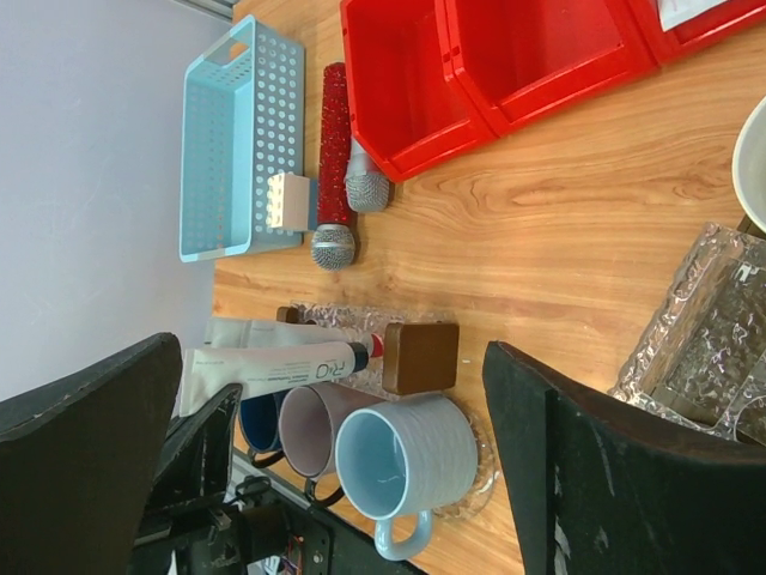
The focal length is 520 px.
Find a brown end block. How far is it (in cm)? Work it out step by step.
Pixel: (420, 344)
Edges: (420, 324), (420, 392)
Size in the image = 392 - 324 = 68 px
Real size ≈ 6.0 cm
Depth = focal length × real size / size in the image = 520 × 6.0 / 68 = 45.9 cm
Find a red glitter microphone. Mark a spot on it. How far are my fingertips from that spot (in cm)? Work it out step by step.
Where the fingertips would meet: pixel (329, 346), depth ≈ 14.9 cm
Red glitter microphone: pixel (332, 236), depth ≈ 55.9 cm
Forward = object depth - fingertip depth = 55.9 - 14.9 = 41.0 cm
Right of the fingertips ≈ -1.4 cm
Down from the fingertips ≈ -7.0 cm
Straight-line distance = √(forward² + right² + down²) = √(41.0² + (-1.4)² + (-7.0)²) = 41.6 cm
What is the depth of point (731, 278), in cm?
23.3
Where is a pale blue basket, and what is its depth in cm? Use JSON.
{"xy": [226, 104], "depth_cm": 81.5}
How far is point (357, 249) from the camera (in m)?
0.590
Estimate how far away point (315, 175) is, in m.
0.653
